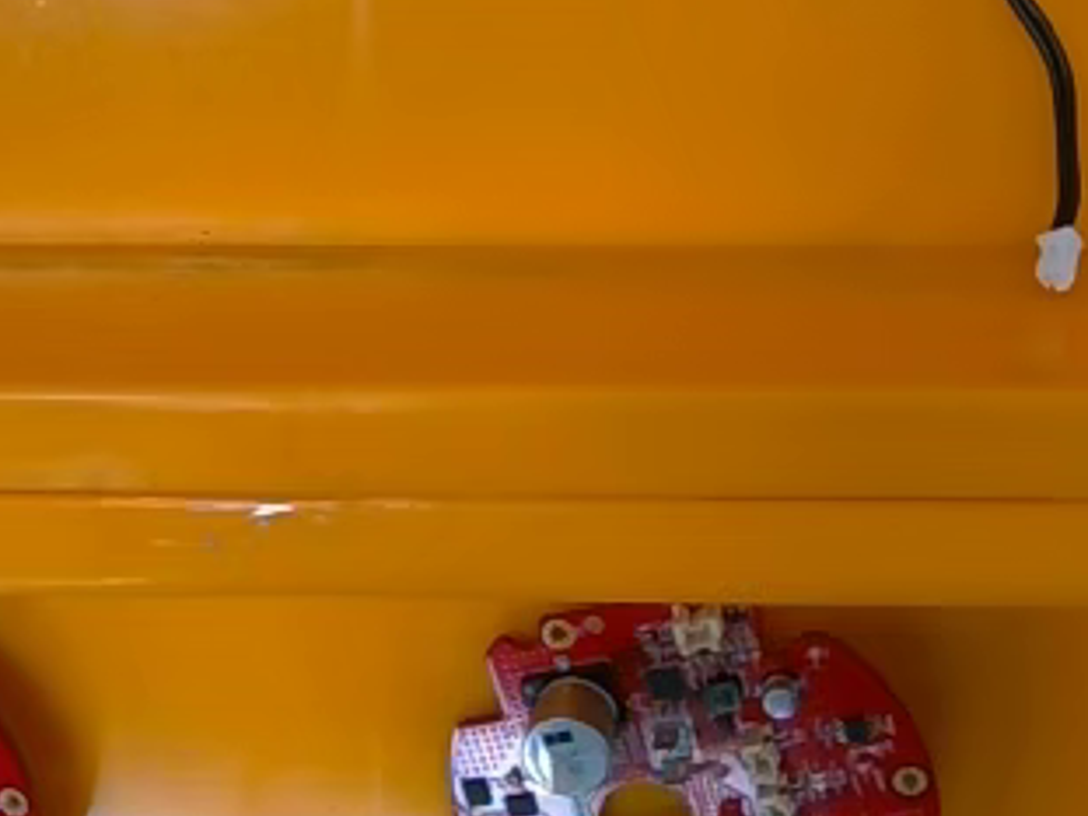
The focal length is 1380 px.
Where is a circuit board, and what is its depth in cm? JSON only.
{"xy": [802, 800], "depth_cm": 25.4}
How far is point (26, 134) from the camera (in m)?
0.234
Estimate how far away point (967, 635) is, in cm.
25.5
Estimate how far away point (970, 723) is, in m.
0.260
